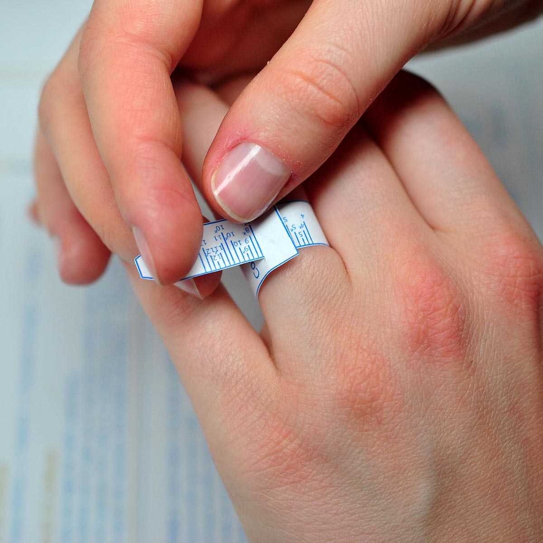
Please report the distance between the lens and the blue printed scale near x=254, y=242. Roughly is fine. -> about 17 centimeters
